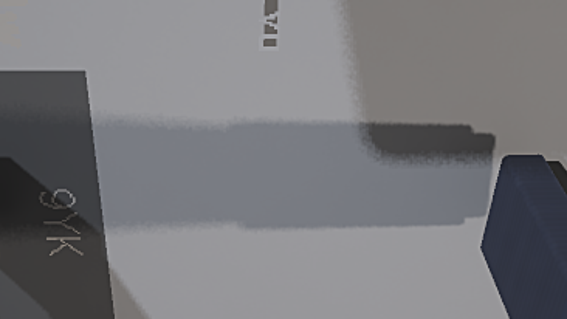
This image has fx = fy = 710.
What's the lateral misalignment of pixel 336,251 relative to the jaws, in cm?
=> right: 1.6
Robot, how far forward along the approach axis is pixel 336,251 from your fingertips, in cm?
=> 0.5
